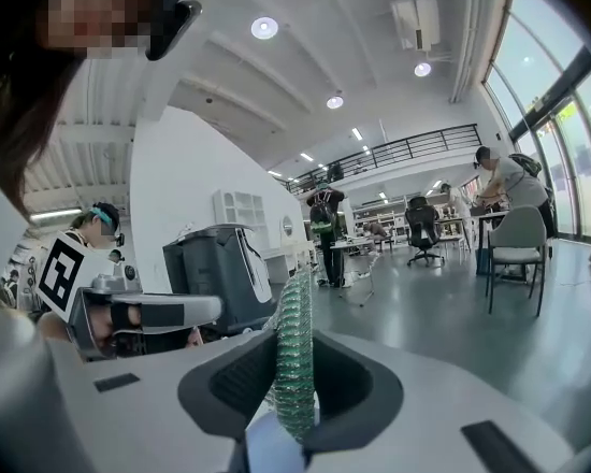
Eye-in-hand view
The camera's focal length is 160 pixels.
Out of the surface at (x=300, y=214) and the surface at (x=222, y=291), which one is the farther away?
the surface at (x=300, y=214)

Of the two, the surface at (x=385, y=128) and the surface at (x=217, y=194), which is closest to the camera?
the surface at (x=217, y=194)

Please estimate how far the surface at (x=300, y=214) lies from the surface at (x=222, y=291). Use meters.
~3.76 m

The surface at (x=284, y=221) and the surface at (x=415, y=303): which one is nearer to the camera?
the surface at (x=415, y=303)

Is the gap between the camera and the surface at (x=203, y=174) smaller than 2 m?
no

